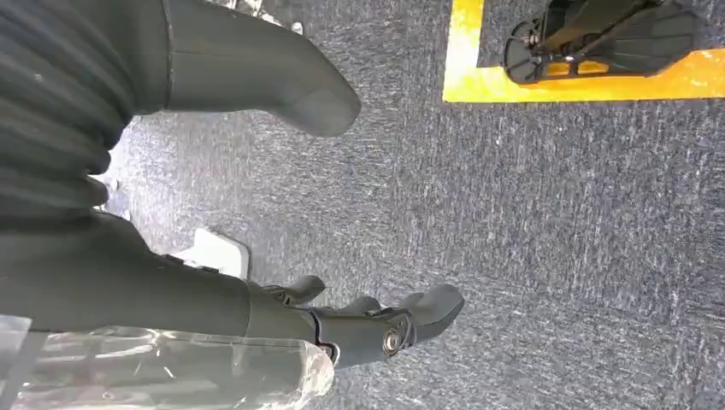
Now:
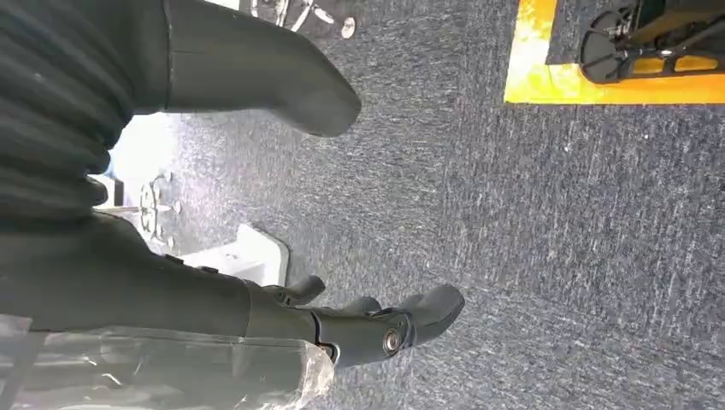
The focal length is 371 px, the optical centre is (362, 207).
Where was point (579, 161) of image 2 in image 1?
[508, 153]
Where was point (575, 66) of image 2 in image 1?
[501, 68]
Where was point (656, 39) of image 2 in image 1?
[561, 47]
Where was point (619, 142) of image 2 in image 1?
[539, 134]
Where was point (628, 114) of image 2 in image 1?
[545, 111]
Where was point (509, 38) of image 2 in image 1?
[444, 44]
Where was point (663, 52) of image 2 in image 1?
[566, 58]
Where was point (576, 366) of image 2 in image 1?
[516, 333]
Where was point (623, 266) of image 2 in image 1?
[549, 241]
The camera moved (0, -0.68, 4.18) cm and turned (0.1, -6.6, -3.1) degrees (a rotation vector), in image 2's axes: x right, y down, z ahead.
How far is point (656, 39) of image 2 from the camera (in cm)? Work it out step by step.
Same point in image 1: (561, 47)
Lens distortion: small
Without the rotation = (561, 47) rotated by (-0.1, 6.6, 3.1) degrees = (629, 49)
Parallax in x = 629 - 656 = -27 px
Pixels from centre = 629 - 362 = 267 px
Depth = (focal length * move right - pixels from centre * move ahead) / parallax = (371 * 0 - 267 * 4.18) / (-27) = (0 - 1116.06) / (-27) = -1116.06 / (-27) = 41.3 cm
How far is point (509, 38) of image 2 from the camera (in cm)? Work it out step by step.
Same point in image 1: (444, 44)
Lens distortion: small
Without the rotation = (444, 44) rotated by (-0.1, 6.6, 3.1) degrees = (499, 45)
Parallax in x = 499 - 509 = -10 px
Pixels from centre = 499 - 362 = 137 px
Depth = (focal length * move right - pixels from centre * move ahead) / parallax = (371 * 0 - 137 * 4.18) / (-10) = (0 - 572.66) / (-10) = -572.66 / (-10) = 57.3 cm
